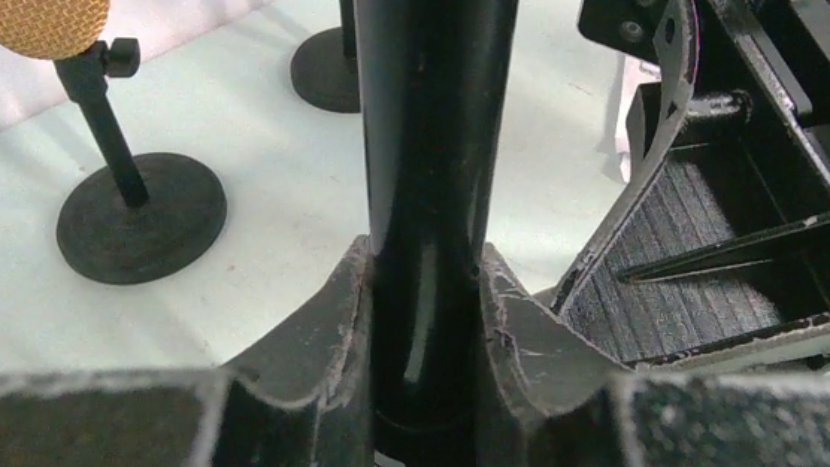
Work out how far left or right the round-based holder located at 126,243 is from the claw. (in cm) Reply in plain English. Maybe 20.9 centimetres left.
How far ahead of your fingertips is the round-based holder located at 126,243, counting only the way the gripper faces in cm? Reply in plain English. Looks like 15.7 centimetres.
